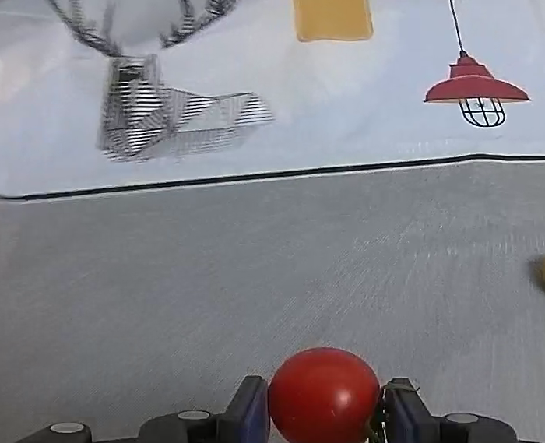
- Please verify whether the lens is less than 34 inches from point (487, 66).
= Yes
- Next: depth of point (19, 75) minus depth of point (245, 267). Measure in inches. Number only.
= 4
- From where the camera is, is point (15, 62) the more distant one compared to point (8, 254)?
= Yes
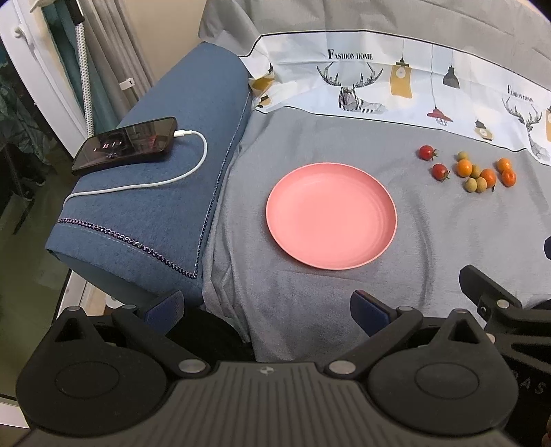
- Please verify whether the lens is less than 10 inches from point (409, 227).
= No
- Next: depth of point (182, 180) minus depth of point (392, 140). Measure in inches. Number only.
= -7
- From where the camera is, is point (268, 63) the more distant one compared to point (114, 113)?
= No
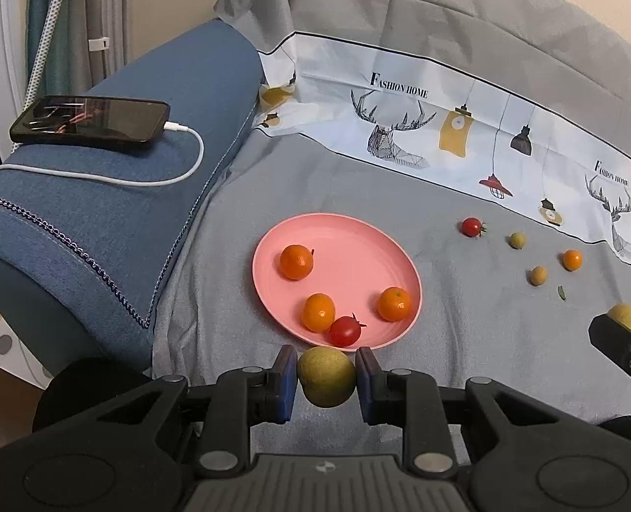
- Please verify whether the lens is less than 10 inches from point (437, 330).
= No
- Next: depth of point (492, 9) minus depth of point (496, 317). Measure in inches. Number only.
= 5
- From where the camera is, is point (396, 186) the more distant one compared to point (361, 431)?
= Yes
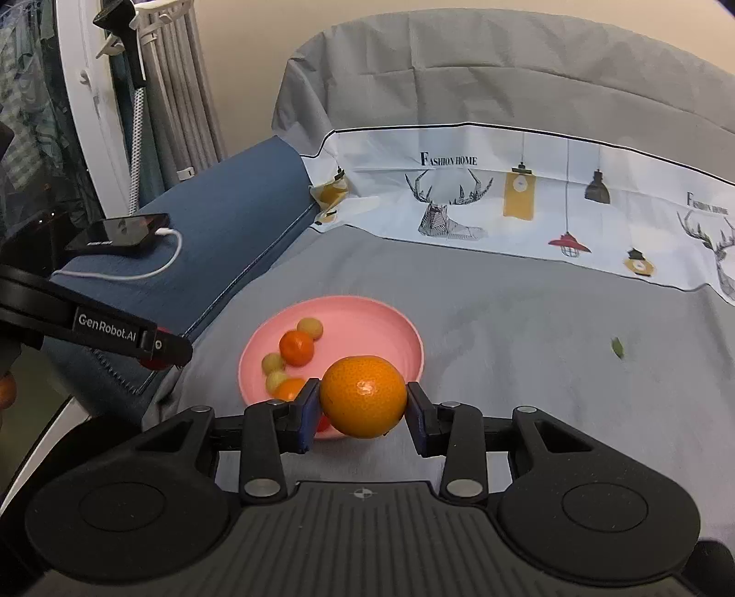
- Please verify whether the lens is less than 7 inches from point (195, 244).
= No
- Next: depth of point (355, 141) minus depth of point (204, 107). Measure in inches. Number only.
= -9
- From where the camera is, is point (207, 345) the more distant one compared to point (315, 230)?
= No
